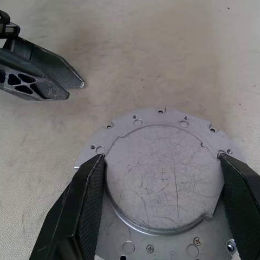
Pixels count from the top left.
<question>What depth does the camera see the lid located at 162,181 at? (Unit: cm) Digits only.</question>
<answer>9.4</answer>
<question>What is the true 3D distance from the lid located at 162,181 to the spot at 155,218? (Unit: cm) Digits only.</question>
<answer>1.6</answer>
<question>Measure the straight-line distance from the spot at 84,33 to the spot at 51,179. (Unit: cm) Digits only.</question>
<answer>16.9</answer>
<question>What's the camera's distance to the spot at 51,179? (Unit: cm) Digits only.</question>
<answer>15.3</answer>
<question>What's the camera's distance to the spot at 116,214? (Unit: cm) Digits only.</question>
<answer>9.2</answer>
<question>Looking at this photo, what's the depth of the spot at 247,115? (Unit: cm) Digits only.</question>
<answer>16.2</answer>
<question>Would the spot at 208,173 be more than 4.6 centimeters from the camera in this shot? True or false?</question>
<answer>True.</answer>
